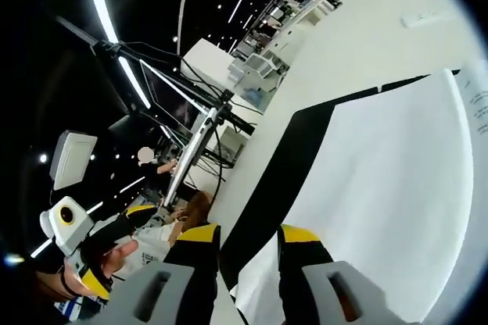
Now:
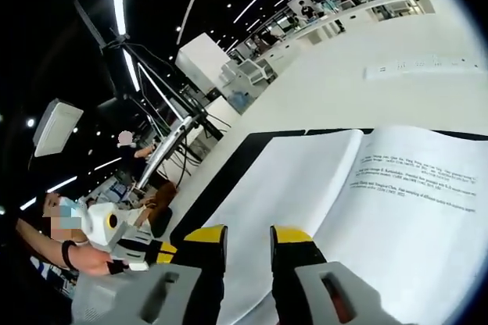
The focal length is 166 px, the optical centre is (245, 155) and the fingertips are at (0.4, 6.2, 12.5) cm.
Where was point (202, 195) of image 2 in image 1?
[253, 196]
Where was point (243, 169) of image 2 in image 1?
[312, 150]
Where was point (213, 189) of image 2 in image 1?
[267, 187]
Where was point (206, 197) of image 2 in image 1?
[260, 197]
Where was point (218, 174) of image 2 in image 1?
[269, 166]
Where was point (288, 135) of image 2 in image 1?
[356, 98]
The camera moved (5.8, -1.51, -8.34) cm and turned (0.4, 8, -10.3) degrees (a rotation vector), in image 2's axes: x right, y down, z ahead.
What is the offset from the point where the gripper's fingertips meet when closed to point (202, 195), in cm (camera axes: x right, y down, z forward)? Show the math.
Match in image 1: (253, 196)
Lens distortion: too large to triangulate
Depth by eye ≈ 35.1 cm
Right of the camera ≈ -9.6 cm
Down from the camera ≈ 8.9 cm
From the fingertips = (right, down, depth) - fingertips = (-9.6, 8.9, 35.1) - (0.4, 6.2, 12.5) = (-10.0, 2.7, 22.6) cm
Would the fingertips close on that exact spot? no
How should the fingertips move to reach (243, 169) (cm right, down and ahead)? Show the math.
Match in image 1: (312, 150)
Lens distortion: small
With the camera's turn undone = (312, 150) rotated by (-0.4, -8, 10.3) degrees = (286, 161)
Disparity in x = 286 - 243 = 43 px
Pixels from centre = 286 - 245 = 41 px
Depth = (focal length × move right - pixels from centre × move ahead) / disparity = (166 × 5.8 - 41 × (-8.34)) / 43 = (962.8 - (-341.94)) / 43 = 1304.74 / 43 = 30.3 cm
Right of the camera = (x - centre x) × depth / focal length = (243 - 245) × 30.3 / 166 = -0.4 cm
Down from the camera = (y - centre y) × depth / focal length = (169 - 155) × 30.3 / 166 = 2.6 cm
From the fingertips = (right, down, depth) - fingertips = (-0.4, 2.6, 30.3) - (0.4, 6.2, 12.5) = (-0.8, -3.6, 17.8) cm
Would the fingertips close on that exact spot? no
